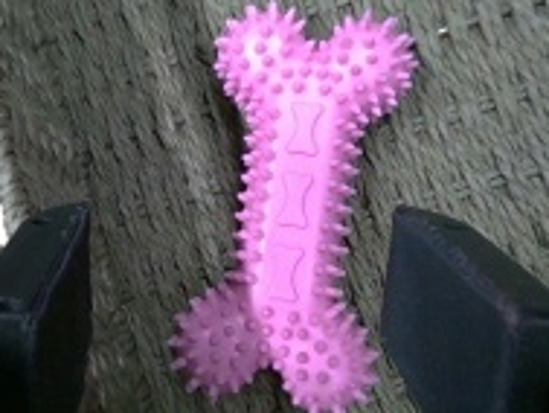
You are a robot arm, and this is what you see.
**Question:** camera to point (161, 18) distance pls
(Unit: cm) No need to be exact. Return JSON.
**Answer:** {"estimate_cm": 22}

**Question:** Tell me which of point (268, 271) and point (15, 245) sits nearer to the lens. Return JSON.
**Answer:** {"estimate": "point (15, 245)"}

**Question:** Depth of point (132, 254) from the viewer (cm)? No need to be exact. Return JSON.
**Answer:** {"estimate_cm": 21}

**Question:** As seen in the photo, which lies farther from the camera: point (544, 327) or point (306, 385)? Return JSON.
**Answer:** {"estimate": "point (306, 385)"}

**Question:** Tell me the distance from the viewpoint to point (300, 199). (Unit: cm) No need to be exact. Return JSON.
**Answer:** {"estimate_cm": 18}

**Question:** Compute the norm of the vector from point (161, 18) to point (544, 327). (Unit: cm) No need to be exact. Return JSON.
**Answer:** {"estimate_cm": 18}

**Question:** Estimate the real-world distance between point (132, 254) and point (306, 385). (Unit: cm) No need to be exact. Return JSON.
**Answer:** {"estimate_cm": 7}

